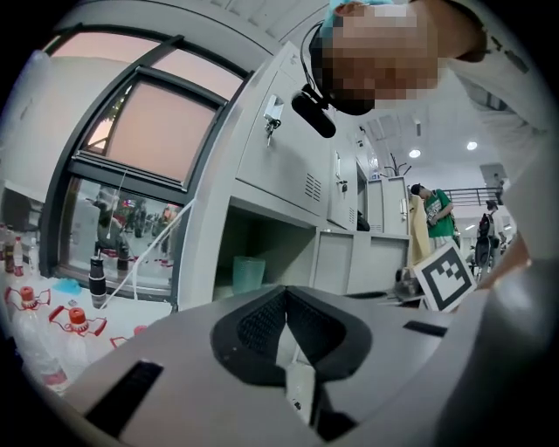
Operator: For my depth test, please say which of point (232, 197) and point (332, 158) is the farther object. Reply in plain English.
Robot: As for point (232, 197) and point (332, 158), the farther away is point (332, 158).
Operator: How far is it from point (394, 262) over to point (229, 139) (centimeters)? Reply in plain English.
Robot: Point (394, 262) and point (229, 139) are 46 cm apart.
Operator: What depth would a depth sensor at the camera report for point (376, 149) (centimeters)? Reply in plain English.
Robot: Looking through the camera, point (376, 149) is about 437 cm away.
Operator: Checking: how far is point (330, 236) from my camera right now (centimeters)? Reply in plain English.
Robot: Point (330, 236) has a depth from the camera of 34 cm.
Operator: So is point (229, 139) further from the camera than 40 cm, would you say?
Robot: no
